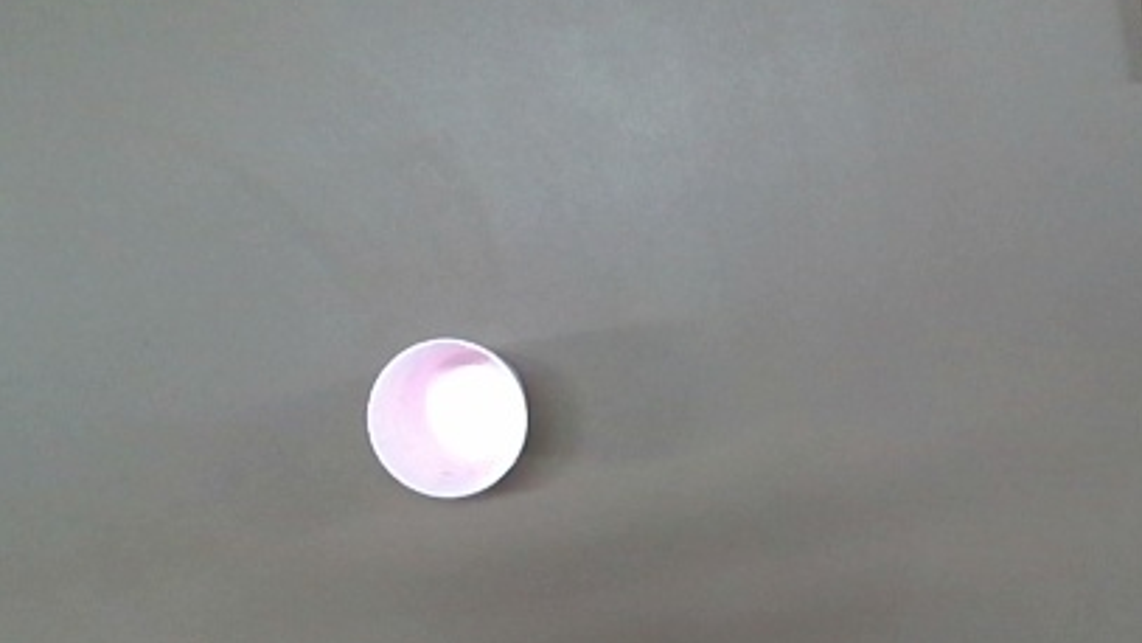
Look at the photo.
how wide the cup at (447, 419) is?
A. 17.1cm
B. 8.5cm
B
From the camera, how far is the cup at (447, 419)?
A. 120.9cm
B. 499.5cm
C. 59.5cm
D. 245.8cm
C
